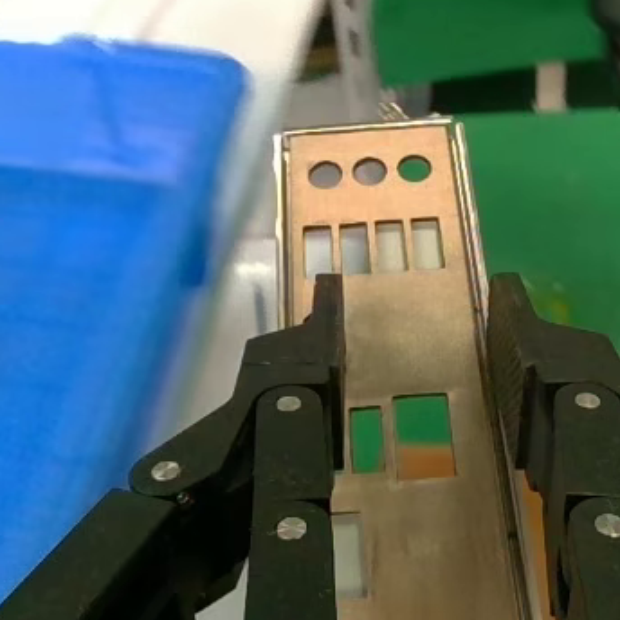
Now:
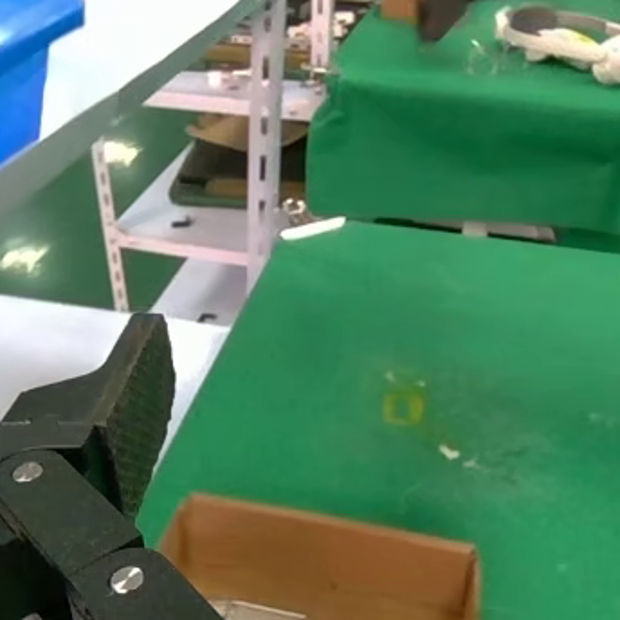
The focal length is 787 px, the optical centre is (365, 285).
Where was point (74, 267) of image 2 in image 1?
hidden
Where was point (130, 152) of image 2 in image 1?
hidden
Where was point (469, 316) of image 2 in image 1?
[589, 204]
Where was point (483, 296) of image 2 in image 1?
[599, 179]
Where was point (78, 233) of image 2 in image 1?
hidden
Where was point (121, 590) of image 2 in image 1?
on the gripper
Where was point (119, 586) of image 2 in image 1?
on the gripper
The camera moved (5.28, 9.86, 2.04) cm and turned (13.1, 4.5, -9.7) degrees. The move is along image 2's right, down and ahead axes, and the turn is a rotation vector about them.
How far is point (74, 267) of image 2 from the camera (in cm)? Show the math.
Same point in image 1: hidden, so can't triangulate
Depth: about 226.6 cm
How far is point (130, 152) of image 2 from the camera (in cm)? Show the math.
Same point in image 1: hidden, so can't triangulate
Depth: about 283.0 cm
